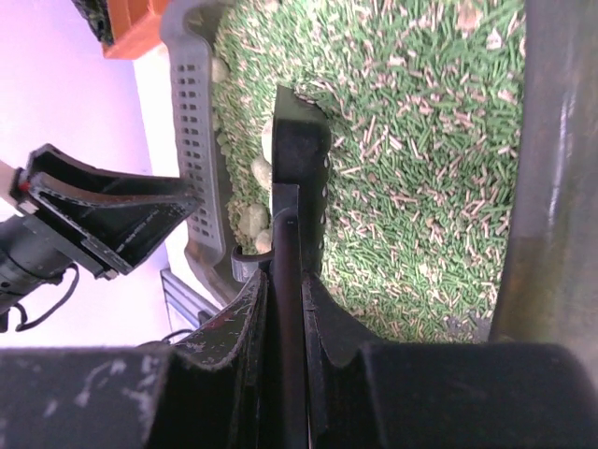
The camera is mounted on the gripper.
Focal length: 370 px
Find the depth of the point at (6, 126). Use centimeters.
approx. 58.1 cm
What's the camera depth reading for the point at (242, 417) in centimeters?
approx. 7.3 cm
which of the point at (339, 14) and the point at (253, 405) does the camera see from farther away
the point at (339, 14)
